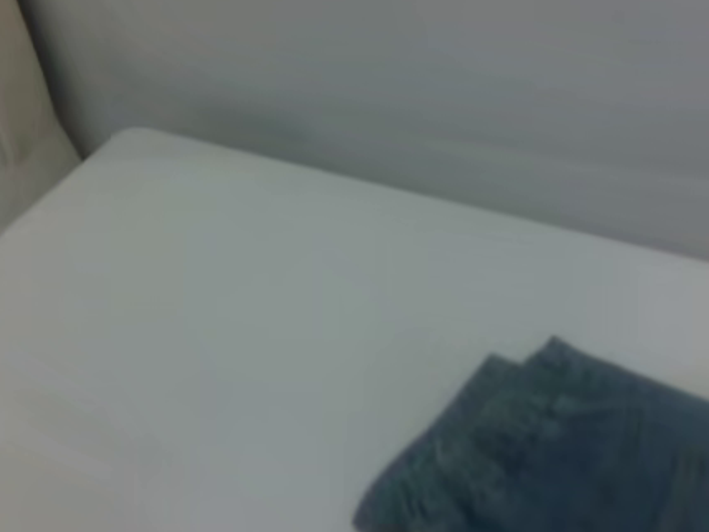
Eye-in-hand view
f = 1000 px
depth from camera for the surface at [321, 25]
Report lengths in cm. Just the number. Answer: 99.3
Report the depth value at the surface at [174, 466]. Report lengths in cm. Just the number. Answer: 79.7
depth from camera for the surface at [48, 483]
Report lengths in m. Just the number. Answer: 0.813
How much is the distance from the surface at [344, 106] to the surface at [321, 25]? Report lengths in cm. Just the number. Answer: 9.4
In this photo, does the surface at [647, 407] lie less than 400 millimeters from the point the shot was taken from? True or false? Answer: False
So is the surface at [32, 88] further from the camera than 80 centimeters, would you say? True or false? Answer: True
